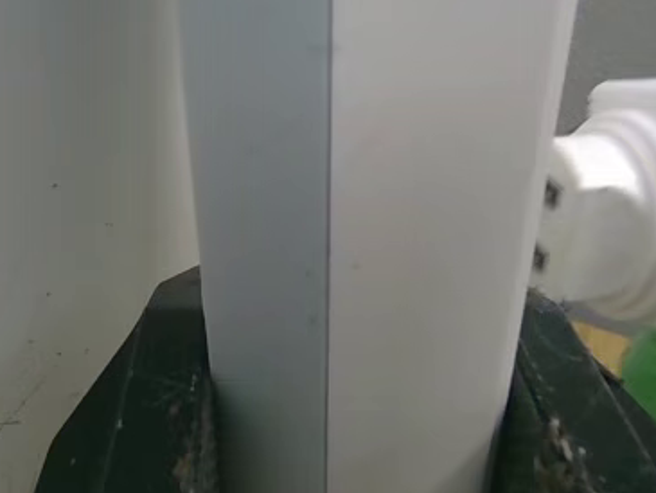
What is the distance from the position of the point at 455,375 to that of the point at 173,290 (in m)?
0.03

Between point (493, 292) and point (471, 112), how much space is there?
16mm

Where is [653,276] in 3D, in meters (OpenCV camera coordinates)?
(0.044, 0.004, 0.101)

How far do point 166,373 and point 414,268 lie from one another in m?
0.03

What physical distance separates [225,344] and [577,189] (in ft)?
0.19

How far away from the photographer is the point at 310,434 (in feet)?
0.21

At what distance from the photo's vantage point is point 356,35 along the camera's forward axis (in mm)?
51

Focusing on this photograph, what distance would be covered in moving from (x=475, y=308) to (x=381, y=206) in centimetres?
1.3

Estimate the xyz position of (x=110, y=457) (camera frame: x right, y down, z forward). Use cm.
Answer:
(-1.9, 1.8, 6.0)

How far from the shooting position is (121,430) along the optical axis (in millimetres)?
62

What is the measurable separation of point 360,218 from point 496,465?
33 millimetres

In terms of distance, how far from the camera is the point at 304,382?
2.43 inches

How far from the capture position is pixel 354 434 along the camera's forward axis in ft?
0.21

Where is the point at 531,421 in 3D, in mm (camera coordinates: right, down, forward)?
(18, 16, 67)

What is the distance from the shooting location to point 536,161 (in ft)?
0.20

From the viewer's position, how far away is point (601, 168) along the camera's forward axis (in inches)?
3.93

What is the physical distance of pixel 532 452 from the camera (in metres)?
0.07

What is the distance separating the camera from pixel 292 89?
0.174ft
